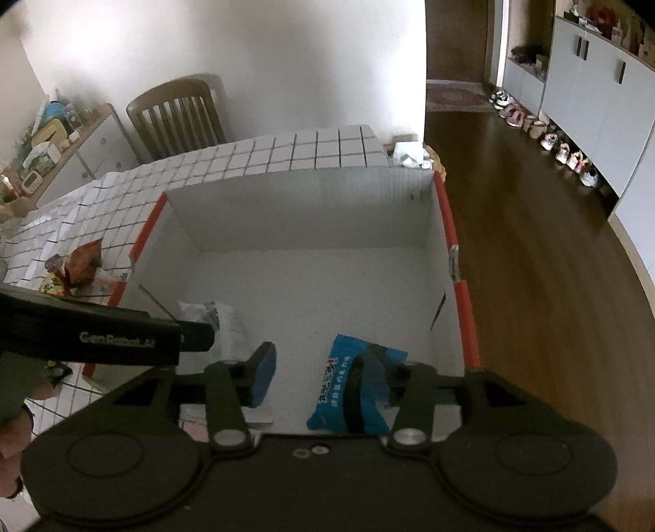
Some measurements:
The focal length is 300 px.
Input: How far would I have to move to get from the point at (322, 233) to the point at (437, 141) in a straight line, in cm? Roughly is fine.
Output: Straight line: 175cm.
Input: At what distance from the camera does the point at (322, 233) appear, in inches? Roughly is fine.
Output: About 13in.
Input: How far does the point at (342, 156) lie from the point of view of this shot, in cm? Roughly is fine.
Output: That's 44cm.
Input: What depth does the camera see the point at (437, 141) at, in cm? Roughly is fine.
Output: About 169cm from the camera.
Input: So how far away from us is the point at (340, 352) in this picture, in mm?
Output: The depth is 252mm.
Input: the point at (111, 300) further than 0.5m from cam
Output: No
